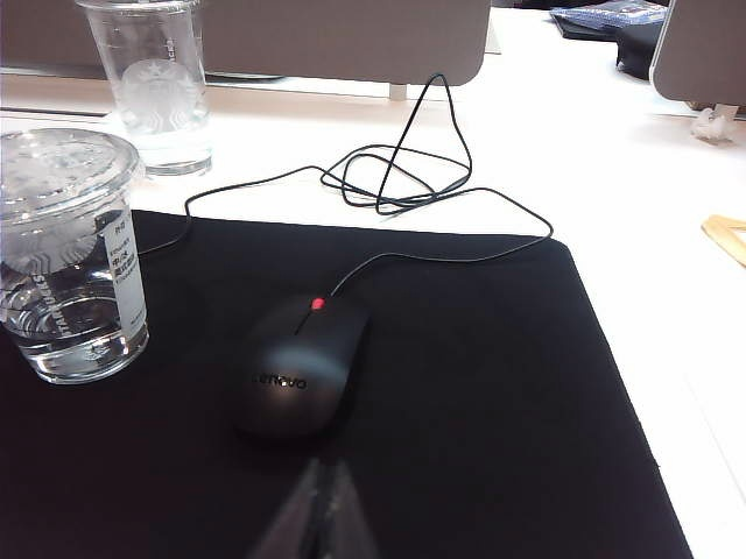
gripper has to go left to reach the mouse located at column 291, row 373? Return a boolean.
true
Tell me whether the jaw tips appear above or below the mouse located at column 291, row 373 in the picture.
below
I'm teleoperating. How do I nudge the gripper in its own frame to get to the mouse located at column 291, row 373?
left: 1.4 inches, then down: 3.3 inches, then forward: 4.9 inches
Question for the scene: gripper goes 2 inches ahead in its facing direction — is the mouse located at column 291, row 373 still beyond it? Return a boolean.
true
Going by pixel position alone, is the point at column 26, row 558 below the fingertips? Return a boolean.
true
